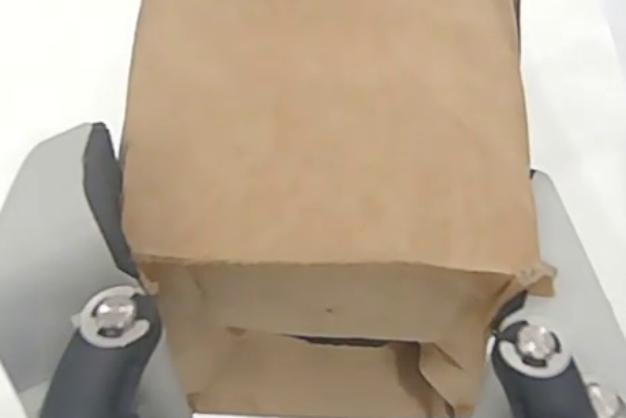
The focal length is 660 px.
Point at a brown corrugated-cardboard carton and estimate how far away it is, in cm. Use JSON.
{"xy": [326, 126], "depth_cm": 10.8}
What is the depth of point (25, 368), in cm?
8.5
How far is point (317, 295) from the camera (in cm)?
10.2
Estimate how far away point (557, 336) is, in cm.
8.8
